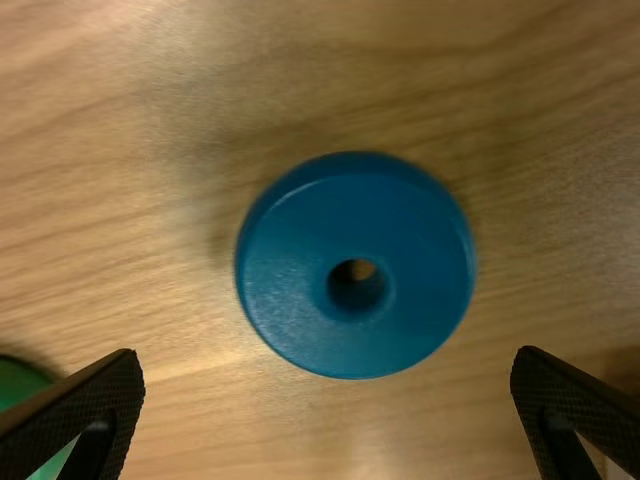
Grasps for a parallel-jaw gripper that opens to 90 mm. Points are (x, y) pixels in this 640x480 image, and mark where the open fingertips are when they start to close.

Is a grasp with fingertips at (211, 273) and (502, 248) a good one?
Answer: Yes

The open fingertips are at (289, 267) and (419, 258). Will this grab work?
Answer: No

